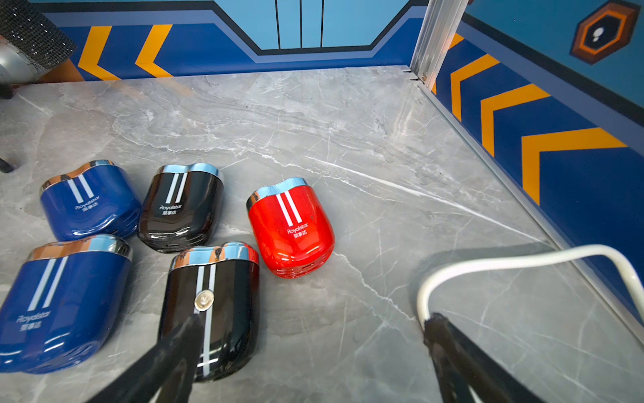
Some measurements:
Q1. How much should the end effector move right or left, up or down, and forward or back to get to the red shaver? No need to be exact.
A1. Left by 2 centimetres, up by 0 centimetres and forward by 7 centimetres.

